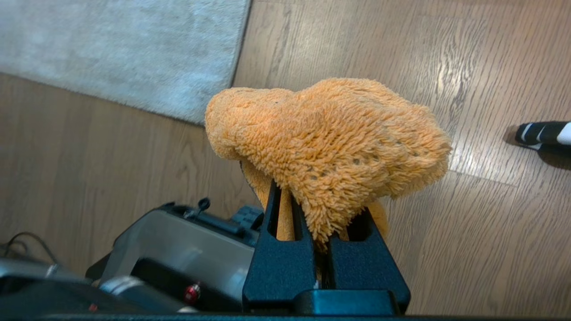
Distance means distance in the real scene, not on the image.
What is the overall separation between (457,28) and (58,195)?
1.283m

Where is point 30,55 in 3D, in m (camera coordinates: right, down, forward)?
(-0.926, -0.395, 1.040)

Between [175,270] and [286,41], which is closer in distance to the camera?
[175,270]

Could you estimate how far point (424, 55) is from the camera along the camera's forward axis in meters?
0.580

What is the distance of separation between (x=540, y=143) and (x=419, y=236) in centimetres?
26.6

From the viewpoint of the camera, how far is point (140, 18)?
849 mm

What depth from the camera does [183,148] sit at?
80.1 cm

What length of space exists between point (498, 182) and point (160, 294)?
0.629m

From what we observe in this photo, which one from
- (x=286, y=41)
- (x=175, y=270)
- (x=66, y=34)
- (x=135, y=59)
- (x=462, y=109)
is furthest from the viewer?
(x=66, y=34)

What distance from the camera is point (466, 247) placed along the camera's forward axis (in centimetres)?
55.4

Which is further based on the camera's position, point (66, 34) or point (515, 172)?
point (66, 34)

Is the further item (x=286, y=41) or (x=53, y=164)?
(x=53, y=164)

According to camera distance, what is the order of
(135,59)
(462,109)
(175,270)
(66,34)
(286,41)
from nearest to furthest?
(175,270), (462,109), (286,41), (135,59), (66,34)

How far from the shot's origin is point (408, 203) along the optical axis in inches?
23.30

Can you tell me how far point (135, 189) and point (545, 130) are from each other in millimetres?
974

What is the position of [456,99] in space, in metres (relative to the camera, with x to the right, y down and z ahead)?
(0.349, -0.126, 0.561)

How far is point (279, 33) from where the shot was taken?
69.5 centimetres

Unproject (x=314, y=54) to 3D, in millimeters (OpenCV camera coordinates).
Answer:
(74, -254, 665)

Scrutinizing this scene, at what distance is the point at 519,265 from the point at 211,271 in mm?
567

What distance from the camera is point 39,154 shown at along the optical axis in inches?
40.69

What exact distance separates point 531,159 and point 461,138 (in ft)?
0.407

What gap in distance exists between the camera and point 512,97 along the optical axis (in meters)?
0.527

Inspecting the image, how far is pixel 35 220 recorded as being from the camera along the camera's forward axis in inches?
41.16
